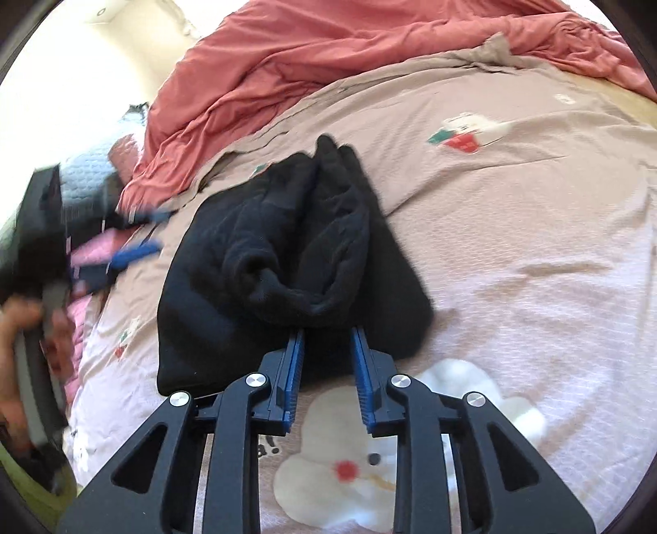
> In this picture, how far from the camera is the spot at (281,128)?
A) 44 centimeters
B) 22 centimeters
A
> Give me the range from the camera to the spot at (362,334).
A) 7 centimeters
B) 4 centimeters
C) 11 centimeters
D) 3 centimeters
C
> Tell me the distance from the camera to the spot at (517,364).
A) 19 centimeters
B) 9 centimeters
C) 6 centimeters
D) 13 centimeters
B
